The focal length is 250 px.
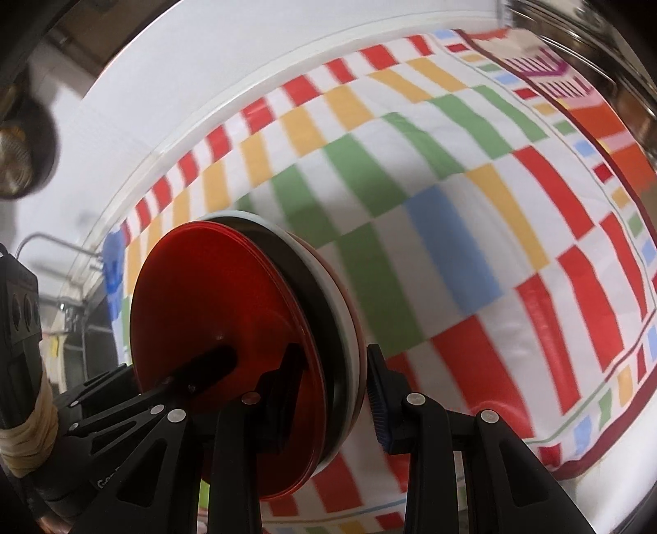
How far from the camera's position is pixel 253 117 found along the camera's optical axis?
0.303 metres

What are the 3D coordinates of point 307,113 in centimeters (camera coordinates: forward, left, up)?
(27.8, 3.3, 22.3)

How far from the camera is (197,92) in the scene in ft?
0.867

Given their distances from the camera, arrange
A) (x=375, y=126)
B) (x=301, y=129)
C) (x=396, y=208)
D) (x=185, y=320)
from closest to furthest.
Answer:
(x=185, y=320), (x=396, y=208), (x=375, y=126), (x=301, y=129)

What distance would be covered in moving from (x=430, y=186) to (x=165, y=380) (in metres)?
0.239

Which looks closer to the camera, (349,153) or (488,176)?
(488,176)

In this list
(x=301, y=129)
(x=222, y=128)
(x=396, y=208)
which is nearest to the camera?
(x=396, y=208)

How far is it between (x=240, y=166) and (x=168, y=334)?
0.246 m

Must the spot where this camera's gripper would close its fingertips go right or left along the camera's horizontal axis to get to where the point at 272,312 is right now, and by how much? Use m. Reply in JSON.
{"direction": "left", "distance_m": 0.033}

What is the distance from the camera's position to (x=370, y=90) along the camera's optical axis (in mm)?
258

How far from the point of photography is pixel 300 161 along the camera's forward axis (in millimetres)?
258

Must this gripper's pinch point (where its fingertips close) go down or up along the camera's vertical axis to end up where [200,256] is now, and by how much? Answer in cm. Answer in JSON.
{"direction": "up", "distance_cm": 4.9}

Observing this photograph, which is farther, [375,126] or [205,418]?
[375,126]

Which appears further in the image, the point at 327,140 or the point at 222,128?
the point at 222,128

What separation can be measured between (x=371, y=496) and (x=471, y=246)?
22.1 cm

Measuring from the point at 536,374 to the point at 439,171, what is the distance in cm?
19.2

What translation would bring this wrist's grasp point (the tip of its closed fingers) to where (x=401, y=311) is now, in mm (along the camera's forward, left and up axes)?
(58, -52, 15)

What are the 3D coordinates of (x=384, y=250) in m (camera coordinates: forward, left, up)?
(0.203, -0.043, 0.027)

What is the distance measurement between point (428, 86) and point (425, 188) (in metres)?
0.176

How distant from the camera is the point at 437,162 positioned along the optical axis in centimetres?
20.4

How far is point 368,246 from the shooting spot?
0.684 ft

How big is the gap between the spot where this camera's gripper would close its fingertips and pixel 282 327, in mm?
31

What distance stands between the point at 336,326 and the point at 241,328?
80 millimetres

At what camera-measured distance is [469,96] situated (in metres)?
0.212

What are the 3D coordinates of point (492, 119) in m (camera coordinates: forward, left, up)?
(0.197, -0.180, 0.184)

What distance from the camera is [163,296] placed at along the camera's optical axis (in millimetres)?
119

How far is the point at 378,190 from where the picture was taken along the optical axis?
0.713 feet
